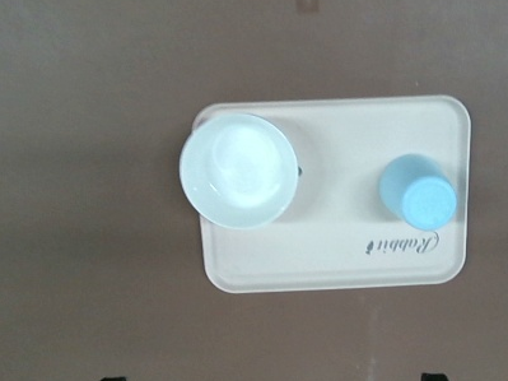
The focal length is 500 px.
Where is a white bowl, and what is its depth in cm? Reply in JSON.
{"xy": [237, 159], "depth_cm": 53.4}
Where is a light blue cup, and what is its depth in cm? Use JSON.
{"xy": [415, 191], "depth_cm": 47.9}
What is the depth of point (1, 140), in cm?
53.8
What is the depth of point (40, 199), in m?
0.555
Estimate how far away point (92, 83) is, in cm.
52.7
